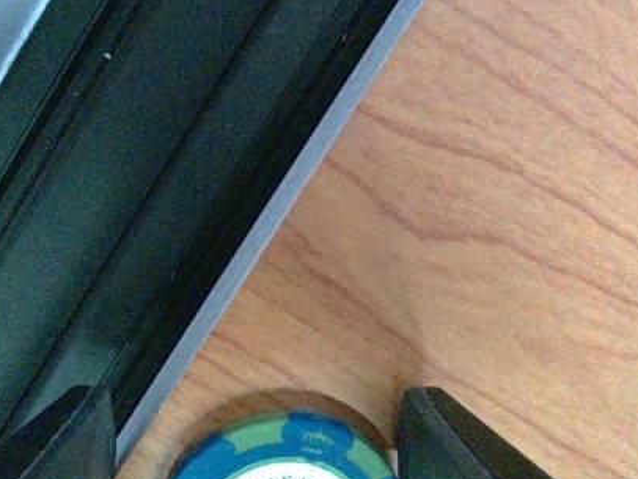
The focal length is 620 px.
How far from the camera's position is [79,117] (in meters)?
0.119

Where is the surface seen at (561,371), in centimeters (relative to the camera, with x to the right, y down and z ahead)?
(3.8, 2.1, 10.3)

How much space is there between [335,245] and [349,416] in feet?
0.089

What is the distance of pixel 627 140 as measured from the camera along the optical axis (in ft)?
0.318

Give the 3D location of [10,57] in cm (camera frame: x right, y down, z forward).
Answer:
(-6.3, -3.7, 11.8)

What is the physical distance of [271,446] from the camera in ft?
0.303

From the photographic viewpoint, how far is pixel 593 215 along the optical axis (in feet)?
0.322

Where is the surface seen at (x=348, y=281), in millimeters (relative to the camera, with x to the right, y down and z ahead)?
(4, 6, 93)

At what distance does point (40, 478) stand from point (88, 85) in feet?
0.266

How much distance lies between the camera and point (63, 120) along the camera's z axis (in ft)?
0.393

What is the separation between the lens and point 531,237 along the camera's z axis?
9.7 centimetres

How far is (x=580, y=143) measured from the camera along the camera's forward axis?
0.313ft

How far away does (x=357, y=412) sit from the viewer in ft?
0.319

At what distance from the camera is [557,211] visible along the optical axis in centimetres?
9.7

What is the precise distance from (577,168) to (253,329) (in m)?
0.054

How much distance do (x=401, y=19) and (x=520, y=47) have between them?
18 millimetres

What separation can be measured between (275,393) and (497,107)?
5.3cm
